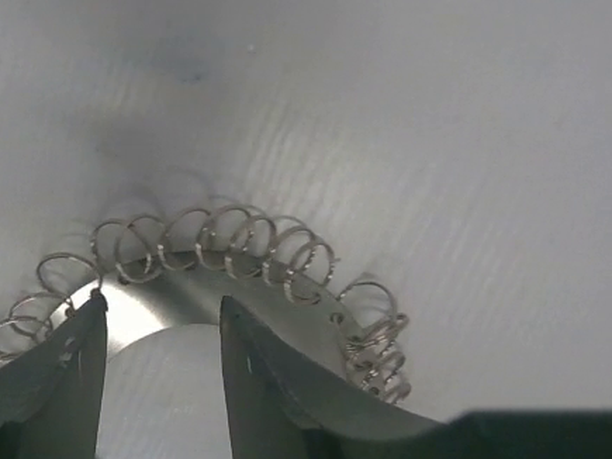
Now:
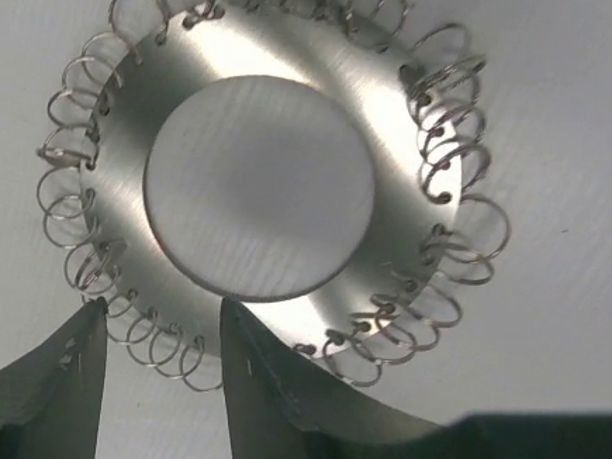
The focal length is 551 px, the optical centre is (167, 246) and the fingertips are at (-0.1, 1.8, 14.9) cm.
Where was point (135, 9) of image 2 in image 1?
[65, 269]
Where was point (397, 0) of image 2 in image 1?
[325, 257]
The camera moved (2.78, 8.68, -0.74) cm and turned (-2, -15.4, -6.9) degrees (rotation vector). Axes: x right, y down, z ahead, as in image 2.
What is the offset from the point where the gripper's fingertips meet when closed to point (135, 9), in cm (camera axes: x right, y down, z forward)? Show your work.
Same point in image 1: (65, 269)
Lens distortion: small
With the camera's turn undone = (65, 269) rotated by (2, 15.4, 6.9) degrees = (213, 246)
Shift in y = 246 − 9 = 237 px
Pixels from centre = 246 − 246 = 0 px
Depth = (focal length × move down − pixels from centre × move ahead) / shift = (551 × 8.68 − 0 × (-0.74)) / 237 = (4782.68 − 0) / 237 = 4782.68 / 237 = 20.2 cm
Right of the camera = (x − centre x) × depth / focal length = (135 − 167) × 20.2 / 551 = -1.2 cm
Down from the camera = (y − centre y) × depth / focal length = (9 − 246) × 20.2 / 551 = -8.7 cm
Offset = (right, down, depth) − fingertips = (-1.2, -8.7, 20.2) − (-0.1, 1.8, 14.9) = (-1.1, -10.5, 5.3) cm
Is that point where the fingertips would close? no
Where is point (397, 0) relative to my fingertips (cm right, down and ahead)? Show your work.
Same point in image 1: (325, 257)
Lens distortion: small
With the camera's turn undone = (325, 257) rotated by (2, 15.4, 6.9) degrees = (501, 269)
Shift in y = 269 − 0 = 269 px
Pixels from centre = 269 − 246 = 23 px
Depth = (focal length × move down − pixels from centre × move ahead) / shift = (551 × 8.68 − 23 × (-0.74)) / 269 = (4782.68 − (-17.02)) / 269 = 4799.7 / 269 = 17.8 cm
Right of the camera = (x − centre x) × depth / focal length = (397 − 167) × 17.8 / 551 = 7.4 cm
Down from the camera = (y − centre y) × depth / focal length = (0 − 246) × 17.8 / 551 = -7.9 cm
Offset = (right, down, depth) − fingertips = (7.4, -7.9, 17.8) − (-0.1, 1.8, 14.9) = (7.5, -9.7, 2.9) cm
Is that point where the fingertips would close? no
